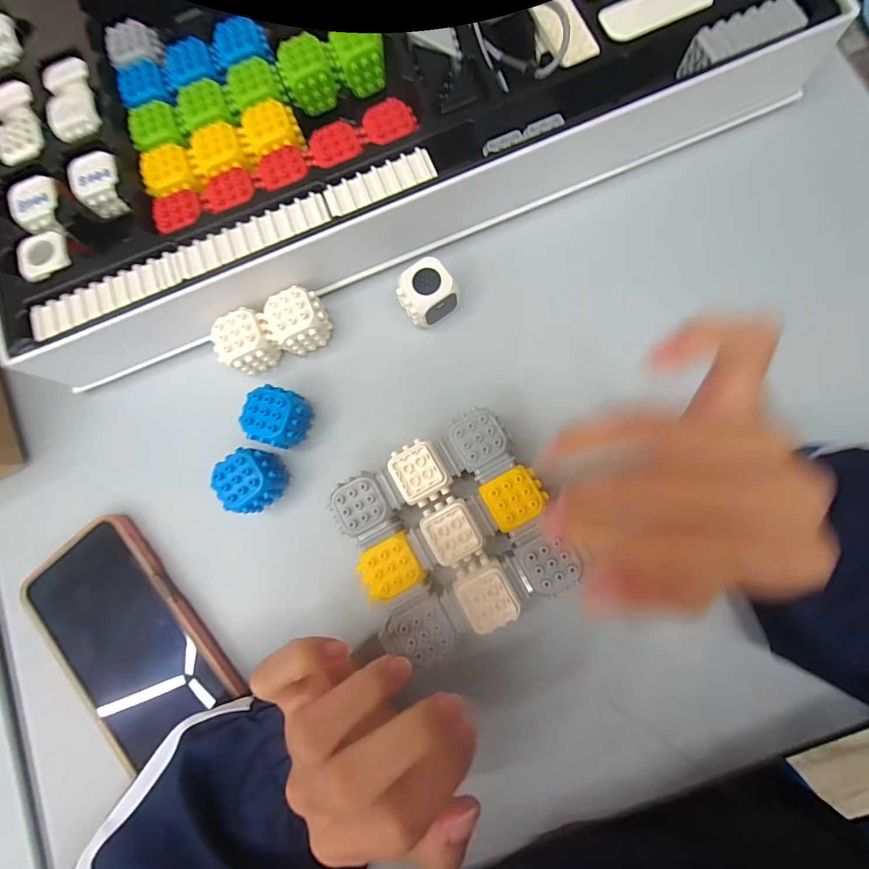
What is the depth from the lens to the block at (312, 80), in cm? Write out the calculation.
Edge pixels: (294, 36), (321, 115)
Real span across the line of sight ≈ 5.9 cm
Span in pixels = sqrt((321 - 294)^2 + (115 - 36)^2) = 83 px
Focal length ≈ 410 px
Depth = focal length * real span / span in pixels = 410 * 5.9 / 83 = 29.1 cm
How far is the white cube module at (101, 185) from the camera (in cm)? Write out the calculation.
Edge pixels: (87, 153), (106, 219)
Real span across the line of sight ≈ 4.7 cm
Span in pixels = sqrt((106 - 87)^2 + (219 - 153)^2) = 69 px
Depth = focal length * real span / span in pixels = 410 * 4.7 / 69 = 27.9 cm
